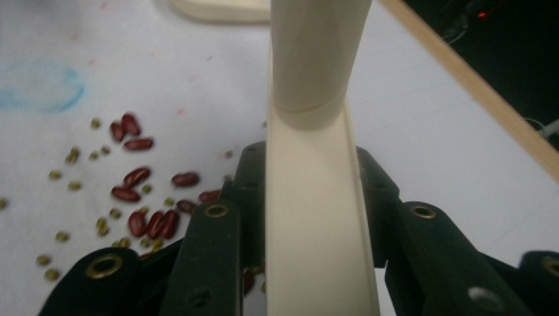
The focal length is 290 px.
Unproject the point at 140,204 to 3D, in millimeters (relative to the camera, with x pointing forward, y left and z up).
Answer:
(156, 76, -26)

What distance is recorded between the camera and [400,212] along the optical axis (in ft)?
0.231

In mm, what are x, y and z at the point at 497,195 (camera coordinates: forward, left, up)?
(246, -189, -33)

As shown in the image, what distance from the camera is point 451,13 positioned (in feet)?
4.860

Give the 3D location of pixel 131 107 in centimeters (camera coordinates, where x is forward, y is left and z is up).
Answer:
(19.0, 9.8, 3.4)

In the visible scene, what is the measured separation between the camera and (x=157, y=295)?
0.063 metres

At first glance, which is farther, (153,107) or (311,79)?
(153,107)

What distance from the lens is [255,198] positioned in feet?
0.264

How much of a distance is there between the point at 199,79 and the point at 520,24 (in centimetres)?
179.3

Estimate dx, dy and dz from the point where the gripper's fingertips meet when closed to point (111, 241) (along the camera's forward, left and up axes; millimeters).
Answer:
(30, 93, -36)

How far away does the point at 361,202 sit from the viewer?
0.078m

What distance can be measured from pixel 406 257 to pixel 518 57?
1823 millimetres

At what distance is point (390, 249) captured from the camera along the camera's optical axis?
74 millimetres

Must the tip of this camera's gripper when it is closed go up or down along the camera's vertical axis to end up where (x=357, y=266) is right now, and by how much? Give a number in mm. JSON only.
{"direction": "down", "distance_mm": 20}

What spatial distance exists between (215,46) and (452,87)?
0.265 meters

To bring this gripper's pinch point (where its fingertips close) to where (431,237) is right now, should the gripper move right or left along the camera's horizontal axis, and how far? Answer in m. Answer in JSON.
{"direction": "right", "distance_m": 0.024}

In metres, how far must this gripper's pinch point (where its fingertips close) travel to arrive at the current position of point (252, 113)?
0.115

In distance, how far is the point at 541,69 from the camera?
130.8 cm

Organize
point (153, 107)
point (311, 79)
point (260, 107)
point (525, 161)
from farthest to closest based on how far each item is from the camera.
1. point (525, 161)
2. point (260, 107)
3. point (153, 107)
4. point (311, 79)

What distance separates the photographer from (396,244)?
71mm

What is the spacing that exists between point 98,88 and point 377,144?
0.694ft

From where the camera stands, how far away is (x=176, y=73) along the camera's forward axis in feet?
0.713

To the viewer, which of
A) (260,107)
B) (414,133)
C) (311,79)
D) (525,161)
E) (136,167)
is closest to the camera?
(311,79)

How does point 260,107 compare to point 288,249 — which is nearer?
point 288,249

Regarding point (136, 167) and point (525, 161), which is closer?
point (136, 167)

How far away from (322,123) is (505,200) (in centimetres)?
24.1
